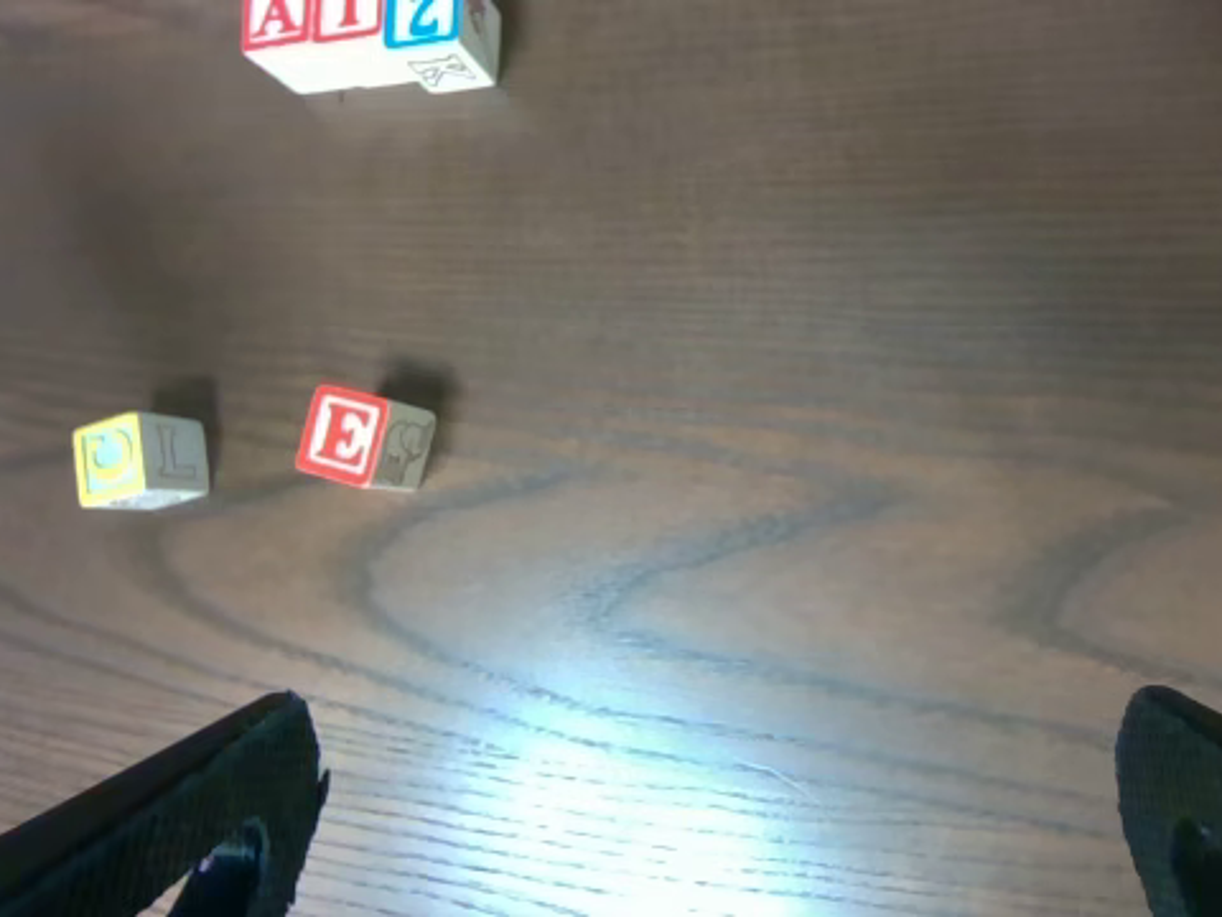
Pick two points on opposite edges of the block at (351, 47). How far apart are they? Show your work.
Physical span ≈ 9.3 cm
Edge pixels: (243, 47), (497, 47)
Span in the image = 497 - 243 = 254 px
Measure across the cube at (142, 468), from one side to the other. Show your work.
Physical span ≈ 3.4 cm
Edge pixels: (142, 413), (142, 508)
Span in the image = 508 - 413 = 95 px
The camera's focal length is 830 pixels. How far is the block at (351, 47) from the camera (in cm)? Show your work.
Distance from the camera = focal length × physical span / span in the image = 830 × 9.3 / 254 = 30.4 cm
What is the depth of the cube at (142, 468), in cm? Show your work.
Distance from the camera = focal length × physical span / span in the image = 830 × 3.4 / 95 = 29.7 cm
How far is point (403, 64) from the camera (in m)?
0.297
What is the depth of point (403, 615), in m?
0.298
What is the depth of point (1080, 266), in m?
0.255
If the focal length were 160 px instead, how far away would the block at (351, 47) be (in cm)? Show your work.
Distance from the camera = focal length × physical span / span in the image = 160 × 9.3 / 254 = 5.9 cm
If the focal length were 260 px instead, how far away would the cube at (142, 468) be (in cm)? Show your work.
Distance from the camera = focal length × physical span / span in the image = 260 × 3.4 / 95 = 9.3 cm
